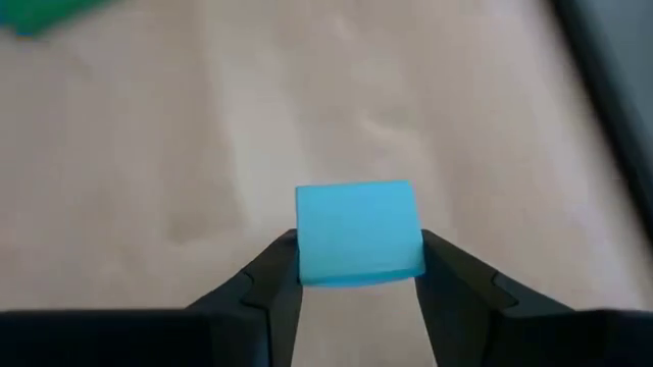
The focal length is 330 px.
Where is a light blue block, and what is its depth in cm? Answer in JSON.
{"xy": [359, 229], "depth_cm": 9.2}
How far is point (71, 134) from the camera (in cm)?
20.6
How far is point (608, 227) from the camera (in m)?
0.260
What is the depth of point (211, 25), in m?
0.239
